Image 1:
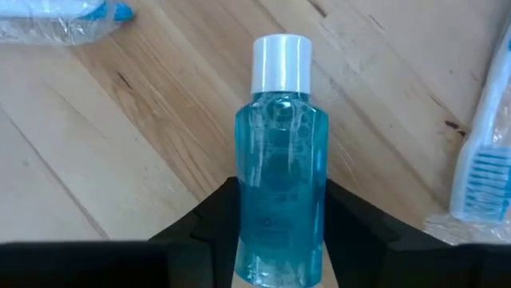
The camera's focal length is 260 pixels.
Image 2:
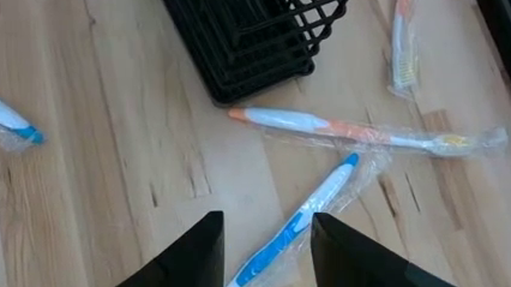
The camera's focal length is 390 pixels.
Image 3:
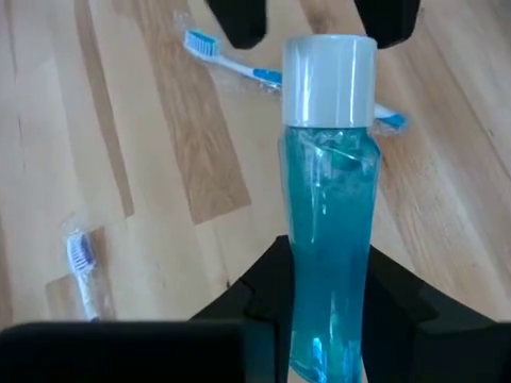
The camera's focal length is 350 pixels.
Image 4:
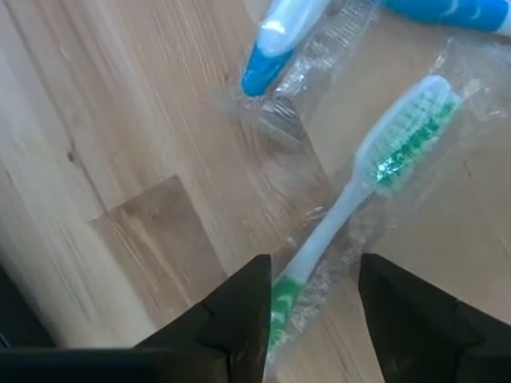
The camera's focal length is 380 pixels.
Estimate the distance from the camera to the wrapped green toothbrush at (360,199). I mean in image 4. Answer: about 10.6 centimeters
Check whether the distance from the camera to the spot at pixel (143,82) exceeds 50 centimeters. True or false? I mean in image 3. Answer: false
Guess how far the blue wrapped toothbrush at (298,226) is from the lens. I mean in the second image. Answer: about 25.0 centimeters
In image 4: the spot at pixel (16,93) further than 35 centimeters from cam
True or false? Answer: false
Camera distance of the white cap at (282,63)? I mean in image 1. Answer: about 8.6 centimeters
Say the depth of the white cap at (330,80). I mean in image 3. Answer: about 7.4 centimeters
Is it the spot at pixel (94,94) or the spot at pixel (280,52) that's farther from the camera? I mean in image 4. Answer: the spot at pixel (94,94)
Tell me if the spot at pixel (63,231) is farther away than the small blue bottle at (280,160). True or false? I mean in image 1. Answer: true
